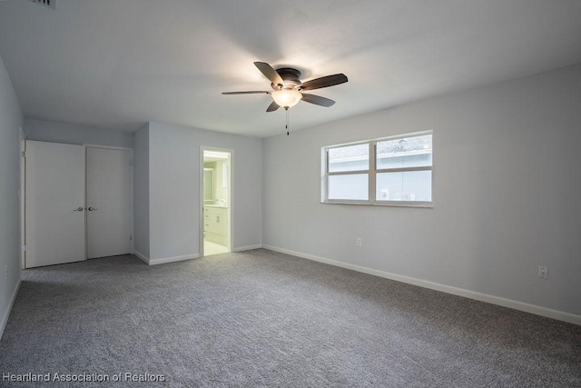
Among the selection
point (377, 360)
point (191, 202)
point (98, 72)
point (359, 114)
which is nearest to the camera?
point (377, 360)

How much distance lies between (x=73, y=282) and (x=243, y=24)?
393 cm

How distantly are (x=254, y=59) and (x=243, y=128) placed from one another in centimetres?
277

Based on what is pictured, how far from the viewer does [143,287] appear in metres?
3.66

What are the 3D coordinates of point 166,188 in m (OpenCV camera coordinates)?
(-2.13, -0.09, 5.01)

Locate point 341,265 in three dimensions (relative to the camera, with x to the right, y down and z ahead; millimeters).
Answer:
(837, 1170, 4742)

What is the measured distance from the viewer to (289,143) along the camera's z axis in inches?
223

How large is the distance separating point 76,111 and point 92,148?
1245 mm

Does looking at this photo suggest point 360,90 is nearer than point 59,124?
Yes

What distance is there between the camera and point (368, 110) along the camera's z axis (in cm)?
420

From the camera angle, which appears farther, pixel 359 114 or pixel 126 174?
pixel 126 174

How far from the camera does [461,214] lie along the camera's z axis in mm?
3408

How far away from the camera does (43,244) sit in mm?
4715

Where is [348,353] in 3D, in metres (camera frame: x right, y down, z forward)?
(0.43, 1.20, 2.19)

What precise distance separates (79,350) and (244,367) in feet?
4.24

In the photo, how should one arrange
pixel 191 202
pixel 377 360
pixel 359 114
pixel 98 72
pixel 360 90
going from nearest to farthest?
1. pixel 377 360
2. pixel 98 72
3. pixel 360 90
4. pixel 359 114
5. pixel 191 202

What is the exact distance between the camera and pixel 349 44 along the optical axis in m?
2.34

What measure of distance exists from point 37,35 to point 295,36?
1928 mm

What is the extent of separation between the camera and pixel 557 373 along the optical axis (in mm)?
1967

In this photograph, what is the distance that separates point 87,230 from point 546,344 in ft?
21.1

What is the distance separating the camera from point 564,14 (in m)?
1.94

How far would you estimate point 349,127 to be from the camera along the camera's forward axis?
4602mm

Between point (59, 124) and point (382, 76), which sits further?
point (59, 124)
